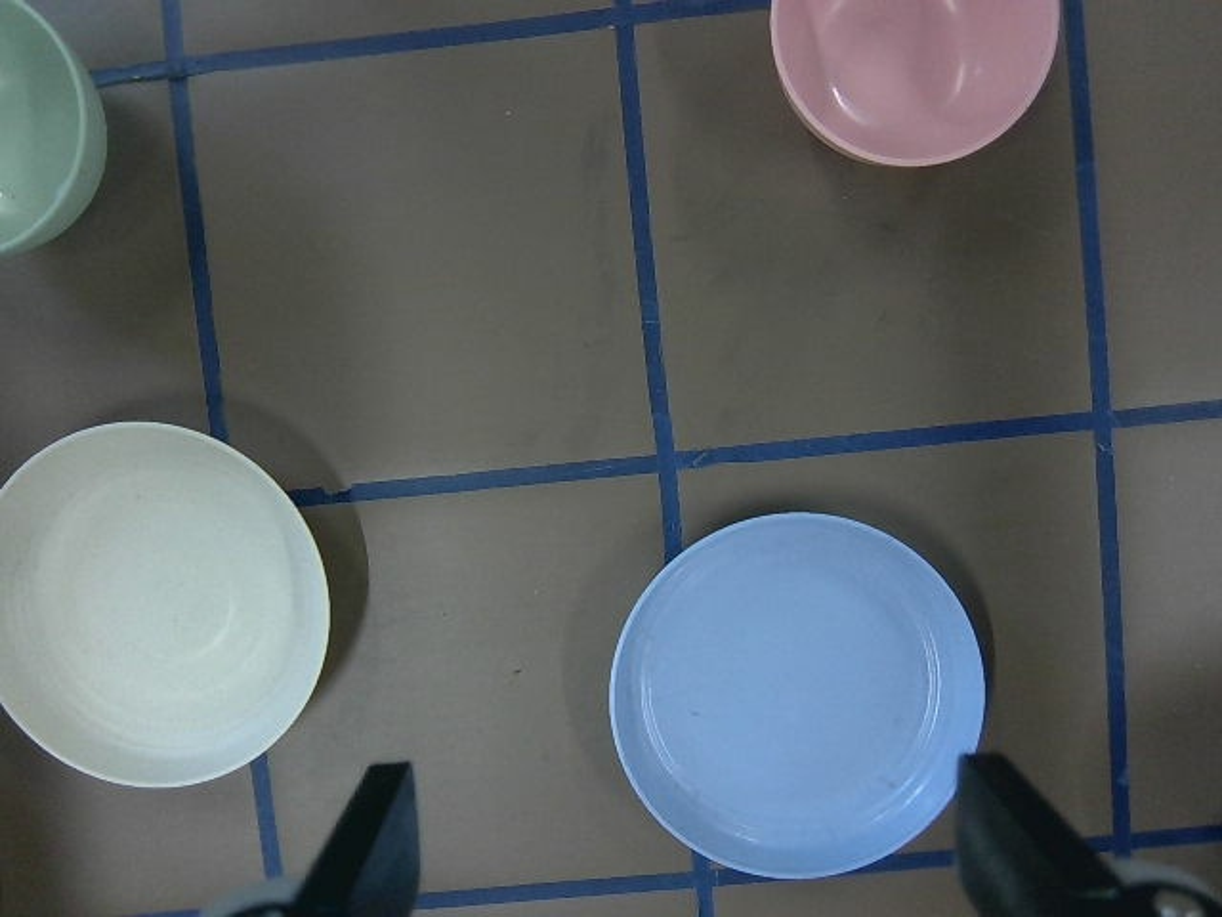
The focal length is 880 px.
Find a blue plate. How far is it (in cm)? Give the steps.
Location: (795, 692)
Endpoints: (714, 860), (879, 529)
Size in pixels = sqrt((879 - 714)^2 + (860 - 529)^2) = 370 px
Actual size ≈ 20.3 cm
Distance from the camera = focal length * actual size / size in pixels = 880 * 20.3 / 370 = 48.3 cm
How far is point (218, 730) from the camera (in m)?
0.49
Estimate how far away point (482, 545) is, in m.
0.49
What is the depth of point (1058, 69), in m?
0.47
